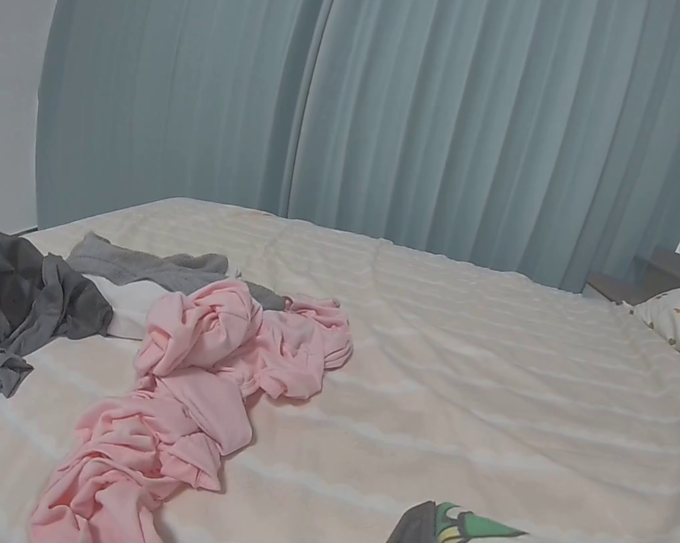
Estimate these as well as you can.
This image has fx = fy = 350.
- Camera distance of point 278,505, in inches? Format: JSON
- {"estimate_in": 8.7}
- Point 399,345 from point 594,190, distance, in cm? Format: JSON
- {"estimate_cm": 118.1}
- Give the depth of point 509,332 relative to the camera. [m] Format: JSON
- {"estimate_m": 0.571}
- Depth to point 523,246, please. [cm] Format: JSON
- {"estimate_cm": 123.3}
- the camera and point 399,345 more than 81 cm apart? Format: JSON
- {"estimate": false}
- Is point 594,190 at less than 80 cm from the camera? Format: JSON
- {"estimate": false}
